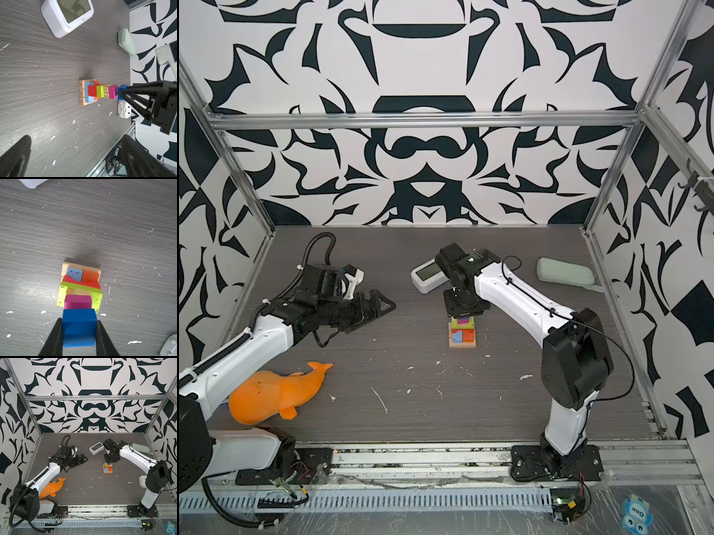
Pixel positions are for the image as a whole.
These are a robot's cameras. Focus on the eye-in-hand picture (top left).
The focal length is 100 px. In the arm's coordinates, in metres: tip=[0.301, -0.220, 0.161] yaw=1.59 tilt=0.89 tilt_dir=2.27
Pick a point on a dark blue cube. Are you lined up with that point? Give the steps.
Dark blue cube: at (120, 95)
Going straight down, the gripper lands at: (23, 114)
Gap right in the picture: about 0.170 m
Gap up in the picture: about 0.033 m
Picture right, in the arm's axes = (cos(yaw), sin(yaw)) = (cos(1.59), sin(1.59)) = (-0.019, 1.000)
Picture up, in the arm's axes = (-sin(yaw), cos(yaw)) = (-1.000, -0.019)
Move = gap right * picture right + gap up * picture up = 0.170 * (-0.019, 1.000) + 0.033 * (-1.000, -0.019) = (-0.036, 0.169) m
New position = tip + move = (0.301, -0.220) + (-0.036, 0.169) = (0.265, -0.051) m
Length of the move = sqrt((-0.036)^2 + 0.169^2) = 0.173 m
Lined up (within 0.02 m)? 0.173 >= 0.02, so no
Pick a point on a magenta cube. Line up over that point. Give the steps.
Magenta cube: at (113, 91)
Going straight down, the gripper lands at: (23, 114)
Gap right in the picture: about 0.178 m
Gap up in the picture: about 0.041 m
Picture right, in the arm's axes = (cos(yaw), sin(yaw)) = (cos(1.59), sin(1.59)) = (-0.019, 1.000)
Picture up, in the arm's axes = (-sin(yaw), cos(yaw)) = (-1.000, -0.019)
Move = gap right * picture right + gap up * picture up = 0.178 * (-0.019, 1.000) + 0.041 * (-1.000, -0.019) = (-0.044, 0.177) m
New position = tip + move = (0.301, -0.220) + (-0.044, 0.177) = (0.257, -0.043) m
Length of the move = sqrt((-0.044)^2 + 0.177^2) = 0.182 m
Lined up before moving (within 0.02 m)? 0.182 >= 0.02, so no
